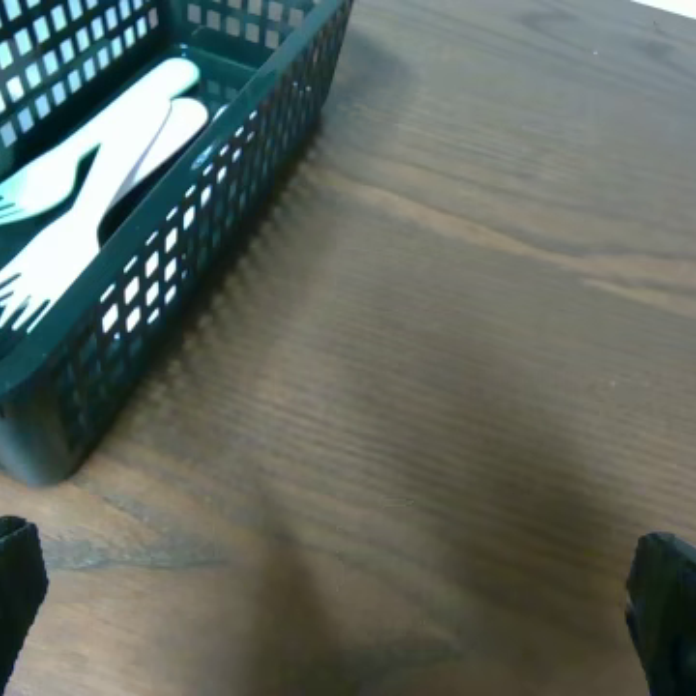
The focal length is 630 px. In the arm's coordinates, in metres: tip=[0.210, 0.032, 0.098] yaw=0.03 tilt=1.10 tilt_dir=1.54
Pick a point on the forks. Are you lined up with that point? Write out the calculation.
Forks: pixel (118, 163)
Going straight down, the gripper lands: below the image
Error right in the image ≈ -0.089 m
Error up in the image ≈ 0.209 m
Image right, in the arm's axes = (cos(yaw), sin(yaw)) = (cos(0.03), sin(0.03)) = (1.000, 0.030)
Image up, in the arm's axes = (-sin(yaw), cos(yaw)) = (-0.030, 1.000)
Move = error right × image right + error up × image up = -0.089 × (1.000, 0.030) + 0.209 × (-0.030, 1.000) = (-0.095, 0.206) m
Goal = tip + move = (0.210, 0.032) + (-0.095, 0.206) = (0.115, 0.238) m
Length of the move = √((-0.095)² + 0.206²) = 0.227 m
Lined up (within 0.02 m)? 0.227 ≥ 0.02, so no
